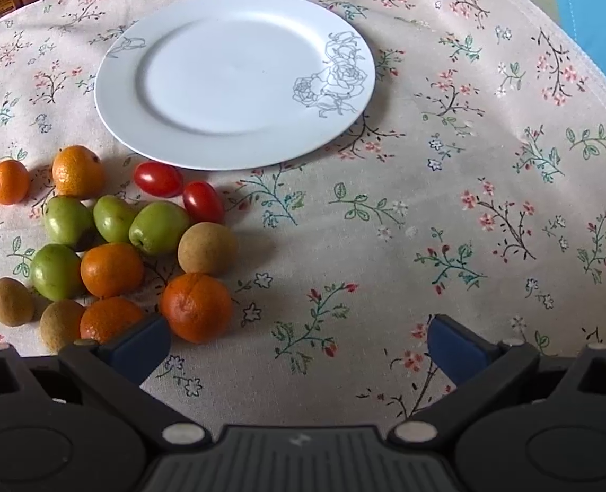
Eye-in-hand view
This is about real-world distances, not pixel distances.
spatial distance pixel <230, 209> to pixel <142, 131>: 0.08 meters.
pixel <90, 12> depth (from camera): 0.30 meters.
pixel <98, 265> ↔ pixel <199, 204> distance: 0.06 meters.
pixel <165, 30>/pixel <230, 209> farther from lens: Pixel <165, 30>.
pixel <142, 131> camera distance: 0.23 meters.
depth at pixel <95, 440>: 0.05 meters.
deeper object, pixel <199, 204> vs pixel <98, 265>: Pixel <199, 204>.
